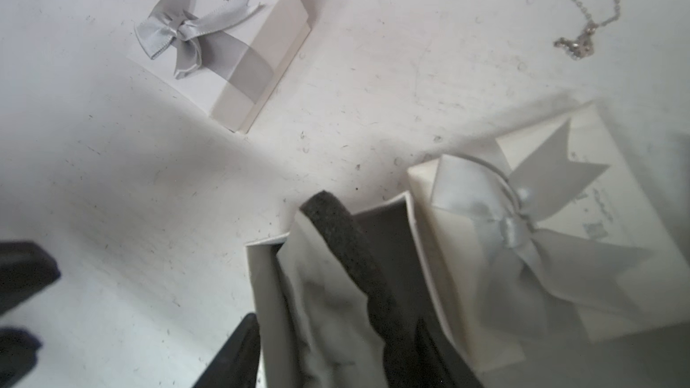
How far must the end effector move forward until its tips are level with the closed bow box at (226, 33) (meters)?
roughly 0.097 meters
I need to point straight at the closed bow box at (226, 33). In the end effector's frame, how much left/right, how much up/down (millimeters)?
56 millimeters left, 73 millimeters up
